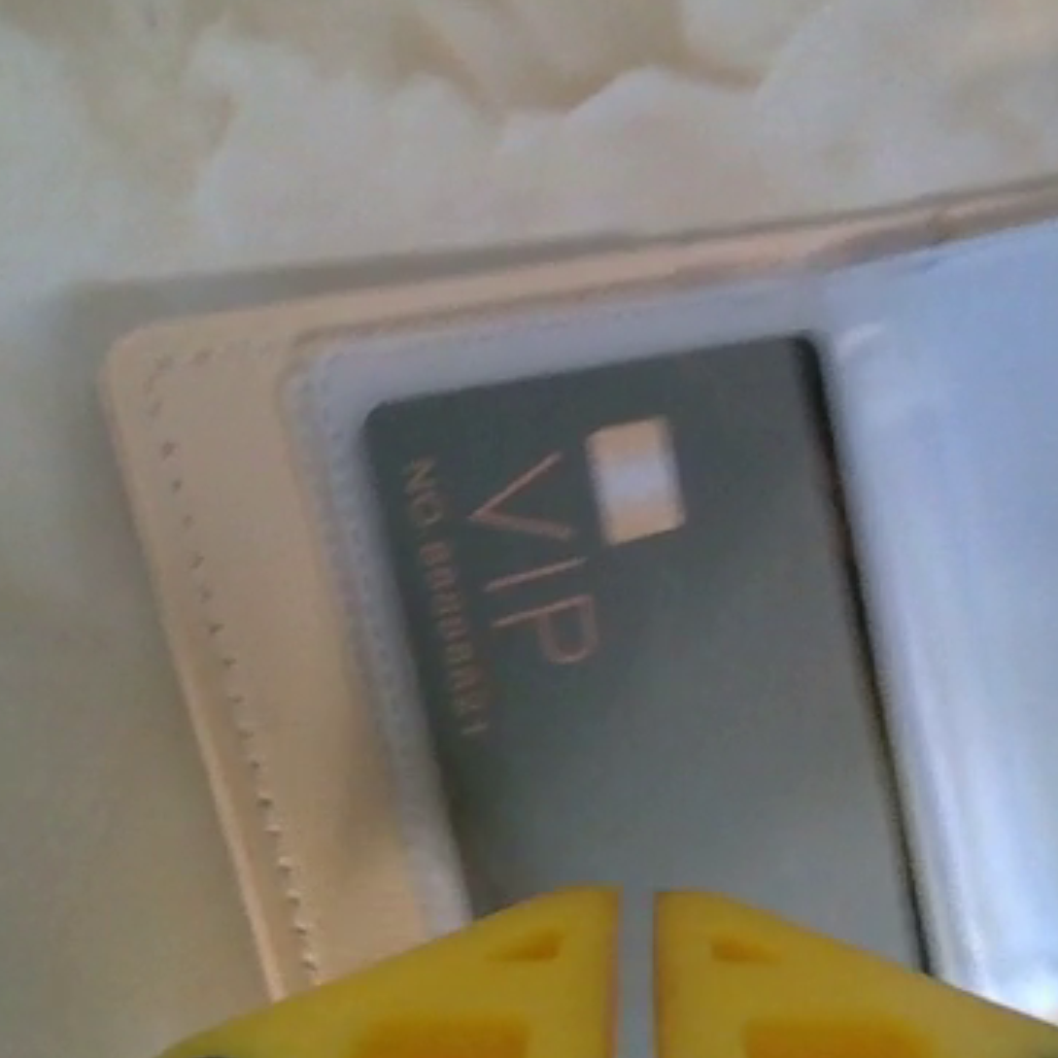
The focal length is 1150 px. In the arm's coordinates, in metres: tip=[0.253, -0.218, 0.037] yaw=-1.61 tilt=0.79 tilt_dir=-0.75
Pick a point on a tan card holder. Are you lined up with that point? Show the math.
Tan card holder: at (196, 578)
Going straight down, the gripper lands at: (535, 907)
Offset right in the image ~ -0.031 m
Offset up in the image ~ 0.030 m
Image right, in the arm's axes = (cos(yaw), sin(yaw)) = (cos(-1.61), sin(-1.61)) = (-0.039, -0.999)
Image up, in the arm's axes = (-sin(yaw), cos(yaw)) = (0.999, -0.039)
Move = offset right * image right + offset up * image up = -0.031 * (-0.039, -0.999) + 0.030 * (0.999, -0.039) = (0.031, 0.030) m
Goal = tip + move = (0.253, -0.218) + (0.031, 0.030) = (0.284, -0.188) m
Length of the move = sqrt(0.031**2 + 0.030**2) = 0.043 m
Lined up (within 0.02 m)? 0.043 >= 0.02, so no
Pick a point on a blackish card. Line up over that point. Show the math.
Blackish card: at (677, 698)
Going straight down, the gripper lands at: (535, 907)
Offset right in the image ~ 0.014 m
Offset up in the image ~ 0.020 m
Image right, in the arm's axes = (cos(yaw), sin(yaw)) = (cos(-1.61), sin(-1.61)) = (-0.039, -0.999)
Image up, in the arm's axes = (-sin(yaw), cos(yaw)) = (0.999, -0.039)
Move = offset right * image right + offset up * image up = 0.014 * (-0.039, -0.999) + 0.020 * (0.999, -0.039) = (0.019, -0.015) m
Goal = tip + move = (0.253, -0.218) + (0.019, -0.015) = (0.272, -0.233) m
Length of the move = sqrt(0.019**2 + (-0.015)**2) = 0.024 m
Already lined up (within 0.02 m)? 0.024 >= 0.02, so no
